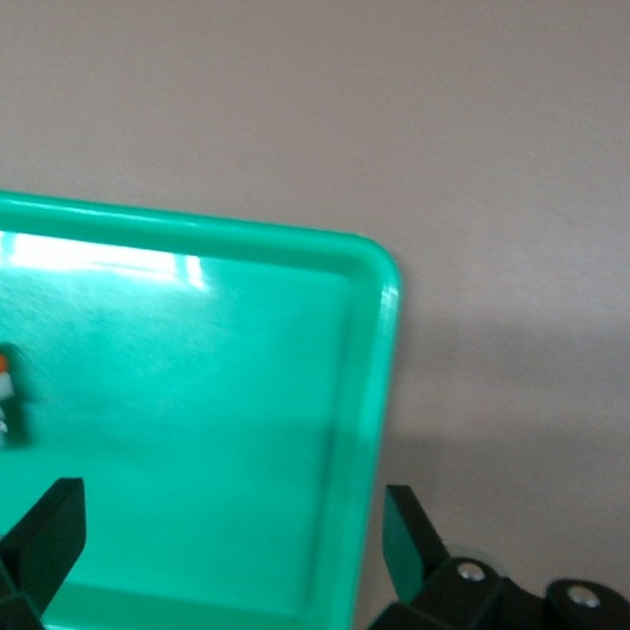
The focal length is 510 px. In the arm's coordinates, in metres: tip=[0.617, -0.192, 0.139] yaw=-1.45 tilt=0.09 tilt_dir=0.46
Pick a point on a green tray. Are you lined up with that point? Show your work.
Green tray: at (200, 360)
Where the gripper would land: (257, 423)
Offset right in the picture ≈ -0.034 m
Offset up in the picture ≈ 0.038 m
Picture right, in the arm's axes = (cos(yaw), sin(yaw)) = (cos(-1.45), sin(-1.45)) = (0.121, -0.993)
Picture up, in the arm's axes = (-sin(yaw), cos(yaw)) = (0.993, 0.121)
Move = offset right × picture right + offset up × picture up = -0.034 × (0.121, -0.993) + 0.038 × (0.993, 0.121) = (0.034, 0.038) m
Goal = tip + move = (0.617, -0.192) + (0.034, 0.038) = (0.651, -0.154) m
Distance to move = √(0.034² + 0.038²) = 0.051 m
Lined up (within 0.02 m)? 0.051 ≥ 0.02, so no
